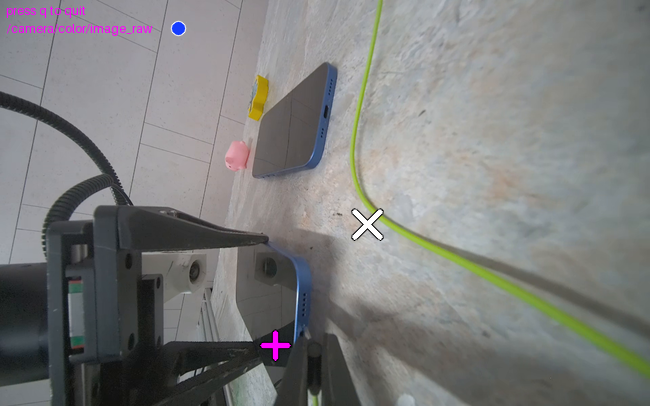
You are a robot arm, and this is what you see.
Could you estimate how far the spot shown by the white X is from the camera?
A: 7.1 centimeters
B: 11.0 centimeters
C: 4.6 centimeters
B: 11.0 centimeters
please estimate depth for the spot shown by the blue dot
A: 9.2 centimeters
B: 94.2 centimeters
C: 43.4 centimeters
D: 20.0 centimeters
C: 43.4 centimeters
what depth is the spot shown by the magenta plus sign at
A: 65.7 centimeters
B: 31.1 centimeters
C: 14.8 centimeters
C: 14.8 centimeters
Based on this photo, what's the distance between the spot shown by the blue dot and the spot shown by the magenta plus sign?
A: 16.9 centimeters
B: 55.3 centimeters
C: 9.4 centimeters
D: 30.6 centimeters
B: 55.3 centimeters
